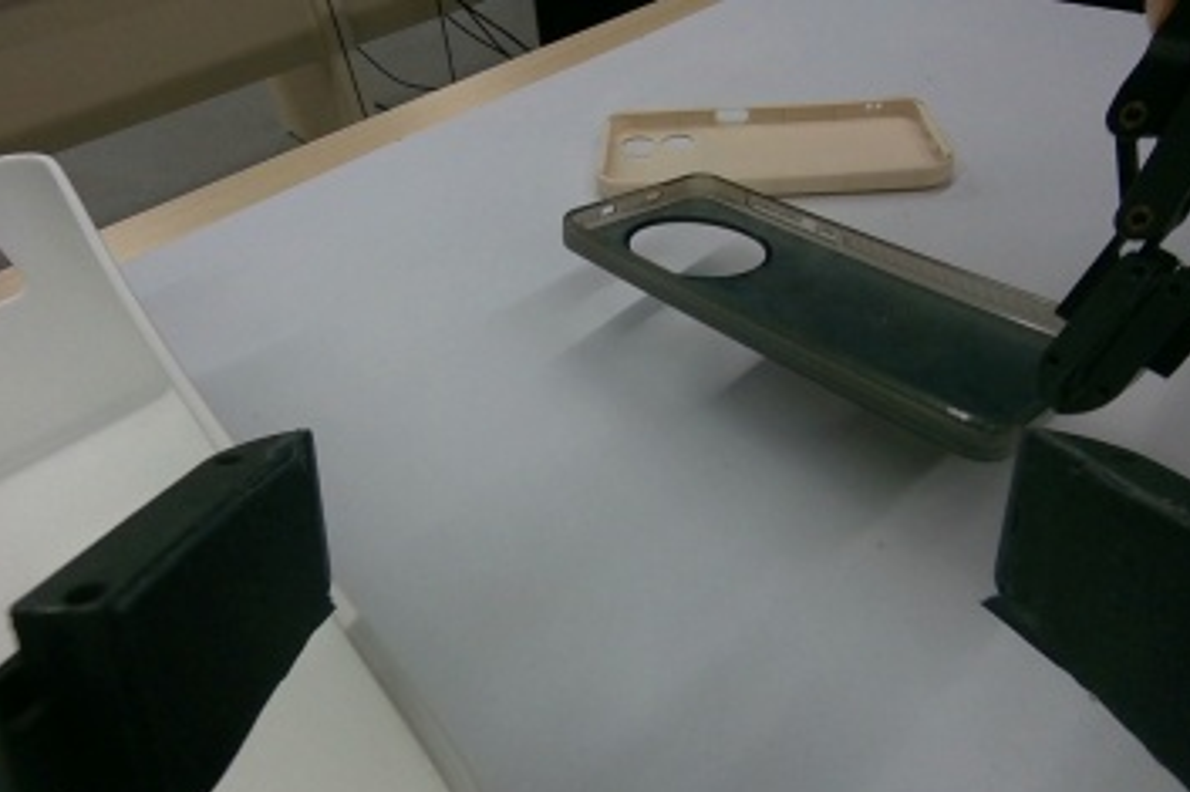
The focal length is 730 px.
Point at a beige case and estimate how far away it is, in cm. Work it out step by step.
Pixel: (847, 146)
Edges: (603, 159), (947, 141)
Span in the image = √((947 - 603)² + (159 - 141)²) = 344 px
Real span ≈ 17.1 cm
Distance = focal length × real span / span in the image = 730 × 17.1 / 344 = 36.3 cm
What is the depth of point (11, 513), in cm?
25.1
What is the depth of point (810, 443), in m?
0.244
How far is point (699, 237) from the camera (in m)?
0.334
